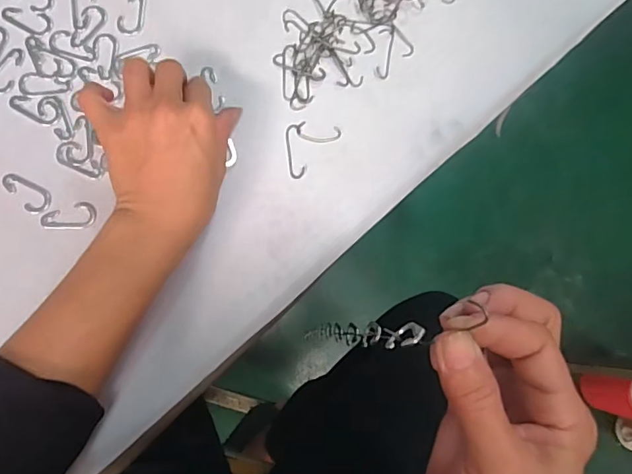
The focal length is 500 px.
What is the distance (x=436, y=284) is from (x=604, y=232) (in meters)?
0.432

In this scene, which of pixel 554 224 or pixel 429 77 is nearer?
pixel 429 77

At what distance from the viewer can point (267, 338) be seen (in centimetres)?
109.2

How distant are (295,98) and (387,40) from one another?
0.291 feet

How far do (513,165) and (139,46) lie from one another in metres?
1.086

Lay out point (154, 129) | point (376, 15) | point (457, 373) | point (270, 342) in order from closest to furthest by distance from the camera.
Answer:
1. point (457, 373)
2. point (154, 129)
3. point (376, 15)
4. point (270, 342)

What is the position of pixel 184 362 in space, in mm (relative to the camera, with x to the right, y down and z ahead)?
(-91, 87, 332)

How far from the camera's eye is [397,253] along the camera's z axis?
3.923 feet

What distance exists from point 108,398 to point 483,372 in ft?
0.804

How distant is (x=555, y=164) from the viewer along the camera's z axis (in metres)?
1.302

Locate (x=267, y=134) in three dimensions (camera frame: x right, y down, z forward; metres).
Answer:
(-0.037, -0.076, 0.373)

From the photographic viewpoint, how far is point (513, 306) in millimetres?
226

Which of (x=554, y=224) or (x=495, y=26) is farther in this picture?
(x=554, y=224)

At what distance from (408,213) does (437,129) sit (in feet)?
2.673

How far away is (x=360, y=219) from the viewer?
37.2 cm

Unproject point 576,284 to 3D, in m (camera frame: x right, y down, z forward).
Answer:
(0.638, 0.122, 1.292)

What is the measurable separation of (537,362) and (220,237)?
221 millimetres

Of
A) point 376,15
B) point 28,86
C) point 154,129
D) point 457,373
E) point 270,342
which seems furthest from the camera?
point 270,342

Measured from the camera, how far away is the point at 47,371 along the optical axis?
0.236 metres

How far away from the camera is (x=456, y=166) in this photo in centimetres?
122.3

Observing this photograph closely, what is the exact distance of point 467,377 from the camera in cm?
19.8

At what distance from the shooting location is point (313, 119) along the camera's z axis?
1.252 feet
